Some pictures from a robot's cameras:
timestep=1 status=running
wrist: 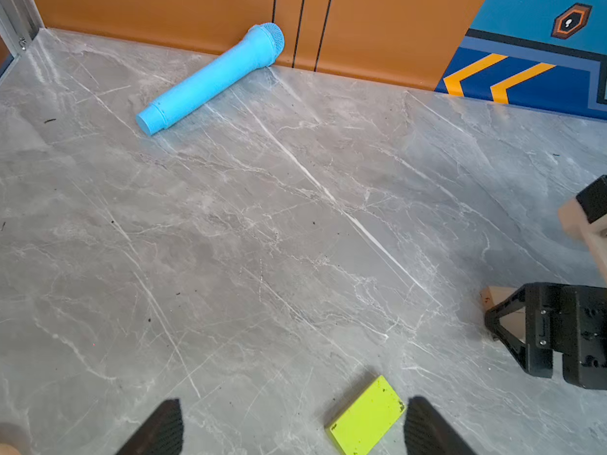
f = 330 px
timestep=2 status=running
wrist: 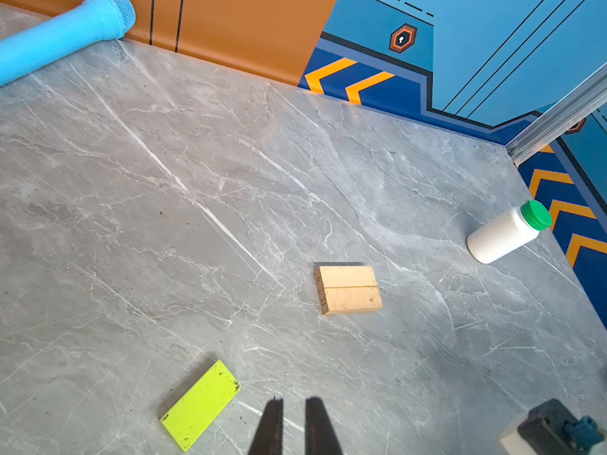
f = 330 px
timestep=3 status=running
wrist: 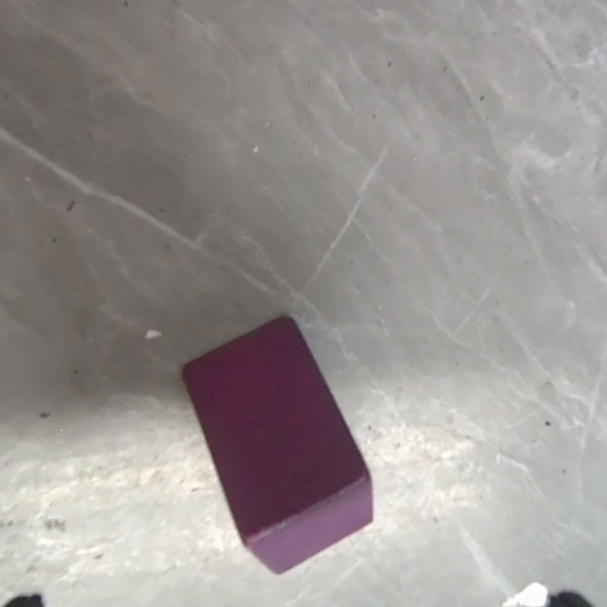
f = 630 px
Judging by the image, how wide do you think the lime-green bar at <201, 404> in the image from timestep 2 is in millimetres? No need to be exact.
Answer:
32 mm
